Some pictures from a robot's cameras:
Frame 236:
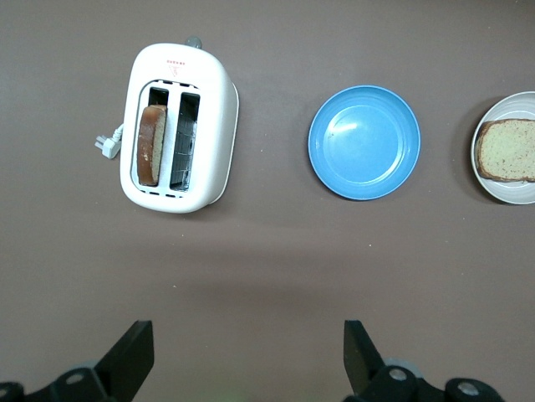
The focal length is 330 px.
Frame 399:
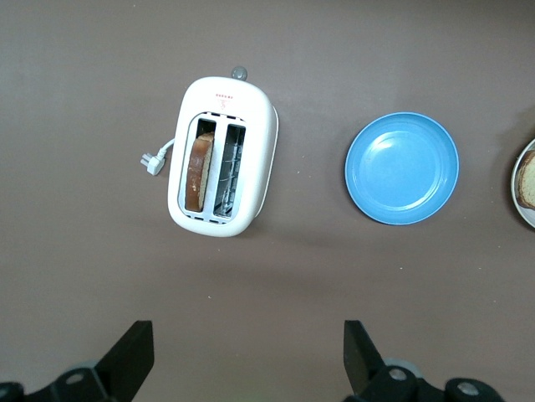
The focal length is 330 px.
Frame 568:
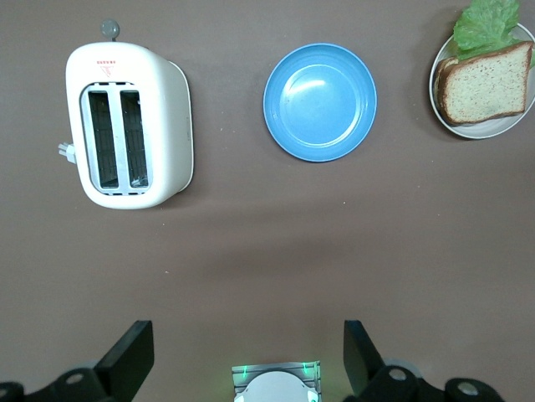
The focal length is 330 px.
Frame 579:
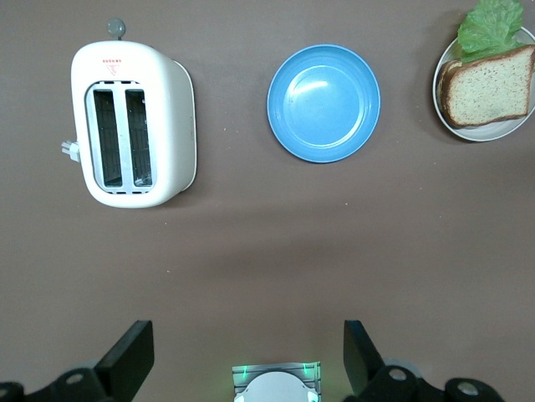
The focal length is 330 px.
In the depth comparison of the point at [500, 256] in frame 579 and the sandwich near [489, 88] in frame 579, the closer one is the sandwich near [489, 88] in frame 579.
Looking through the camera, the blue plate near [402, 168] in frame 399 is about 58.6 cm away.
